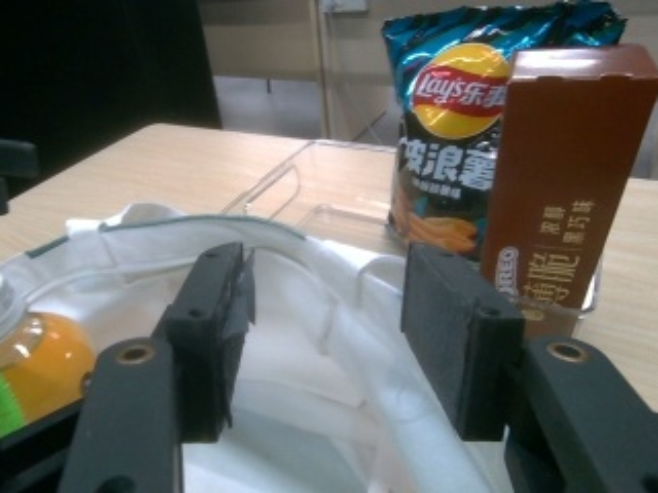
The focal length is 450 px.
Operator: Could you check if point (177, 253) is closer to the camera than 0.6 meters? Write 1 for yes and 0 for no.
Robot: 1
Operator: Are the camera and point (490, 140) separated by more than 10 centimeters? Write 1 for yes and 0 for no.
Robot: 1
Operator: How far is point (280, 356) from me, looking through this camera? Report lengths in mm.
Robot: 302
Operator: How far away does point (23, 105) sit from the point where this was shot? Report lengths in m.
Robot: 1.237
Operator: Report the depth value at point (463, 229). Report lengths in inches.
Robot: 12.2
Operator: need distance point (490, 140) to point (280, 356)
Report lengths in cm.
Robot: 19.2
